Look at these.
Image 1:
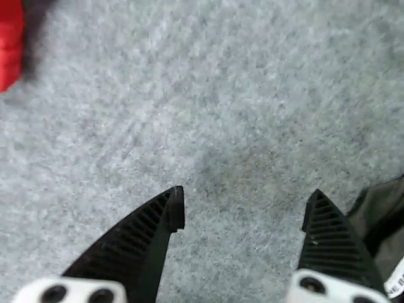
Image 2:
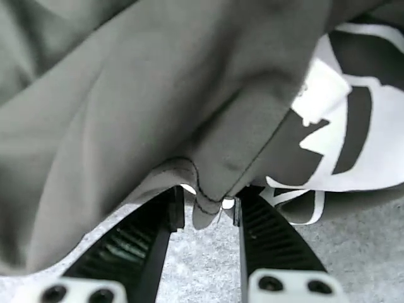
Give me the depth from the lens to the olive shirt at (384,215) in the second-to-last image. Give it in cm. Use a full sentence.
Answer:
As far as I can tell, the olive shirt at (384,215) in the second-to-last image is 15.1 centimeters from the camera.
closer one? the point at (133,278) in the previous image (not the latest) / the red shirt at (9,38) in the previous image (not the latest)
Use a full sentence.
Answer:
Of the point at (133,278) in the previous image (not the latest) and the red shirt at (9,38) in the previous image (not the latest), the one in front from the camera's view is the point at (133,278) in the previous image (not the latest).
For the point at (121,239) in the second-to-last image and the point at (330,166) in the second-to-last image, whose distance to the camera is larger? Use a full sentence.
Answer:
Out of the point at (121,239) in the second-to-last image and the point at (330,166) in the second-to-last image, the one further from the camera is the point at (330,166) in the second-to-last image.
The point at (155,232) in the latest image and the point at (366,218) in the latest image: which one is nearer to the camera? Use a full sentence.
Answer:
Comparing the point at (155,232) in the latest image with the point at (366,218) in the latest image, the nearer to the camera is the point at (155,232) in the latest image.
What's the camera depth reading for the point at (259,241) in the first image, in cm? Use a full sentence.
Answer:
The camera depth at the point at (259,241) in the first image is 16.1 centimeters.
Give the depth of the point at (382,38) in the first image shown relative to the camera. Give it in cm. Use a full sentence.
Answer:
Measured from the camera, the point at (382,38) in the first image shown is 12.1 centimeters away.
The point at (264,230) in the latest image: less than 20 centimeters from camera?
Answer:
yes
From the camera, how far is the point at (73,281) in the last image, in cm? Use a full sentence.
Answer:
The distance from the camera to the point at (73,281) in the last image is 8.9 centimeters.
